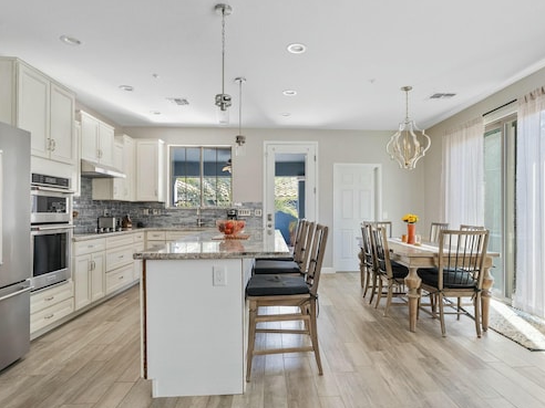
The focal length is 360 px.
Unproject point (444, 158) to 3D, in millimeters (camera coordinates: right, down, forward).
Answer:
(2720, -715, 5471)

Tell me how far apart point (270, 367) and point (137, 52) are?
3.00 metres

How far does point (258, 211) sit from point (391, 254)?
10.2 ft

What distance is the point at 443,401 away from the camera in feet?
6.75

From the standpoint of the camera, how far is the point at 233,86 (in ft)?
14.0

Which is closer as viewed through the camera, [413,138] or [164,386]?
[164,386]

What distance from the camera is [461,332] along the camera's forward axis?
3263 millimetres

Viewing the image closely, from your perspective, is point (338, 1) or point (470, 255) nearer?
point (338, 1)

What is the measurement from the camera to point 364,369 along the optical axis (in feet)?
8.23

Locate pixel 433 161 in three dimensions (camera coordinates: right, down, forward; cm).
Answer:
(284, -74, 612)

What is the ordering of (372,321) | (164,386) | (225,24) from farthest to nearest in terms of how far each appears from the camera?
(372,321) → (225,24) → (164,386)

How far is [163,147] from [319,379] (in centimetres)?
498

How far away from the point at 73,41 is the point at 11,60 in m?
0.50

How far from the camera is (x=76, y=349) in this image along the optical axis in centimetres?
303

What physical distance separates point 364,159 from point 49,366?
5486 mm

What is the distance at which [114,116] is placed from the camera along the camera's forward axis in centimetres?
577

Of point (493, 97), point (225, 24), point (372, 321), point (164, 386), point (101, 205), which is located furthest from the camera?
point (101, 205)

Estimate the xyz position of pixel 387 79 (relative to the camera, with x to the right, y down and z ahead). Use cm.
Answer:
(130, -142, 397)

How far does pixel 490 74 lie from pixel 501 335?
2.72m

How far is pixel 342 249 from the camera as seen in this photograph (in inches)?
256

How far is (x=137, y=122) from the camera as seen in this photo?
20.0ft

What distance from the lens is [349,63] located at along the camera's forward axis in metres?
3.57

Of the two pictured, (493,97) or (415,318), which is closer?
(415,318)
